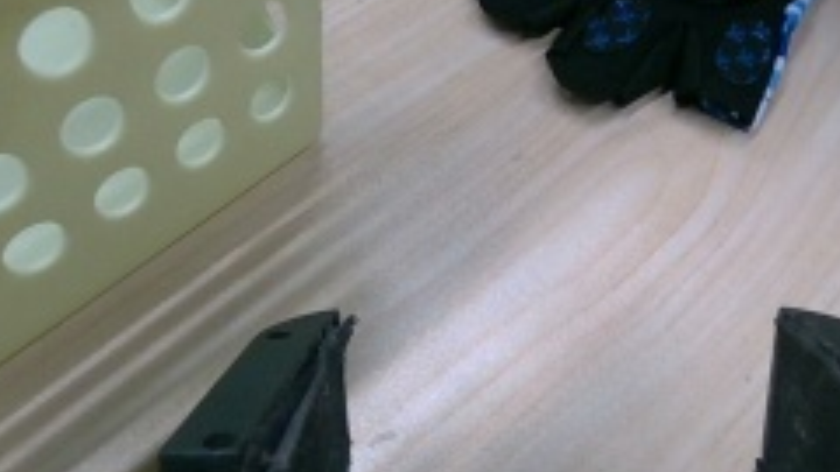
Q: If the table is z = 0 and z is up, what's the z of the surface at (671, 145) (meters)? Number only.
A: 0.00
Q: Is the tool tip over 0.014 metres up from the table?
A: Yes
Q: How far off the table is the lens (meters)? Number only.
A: 0.12
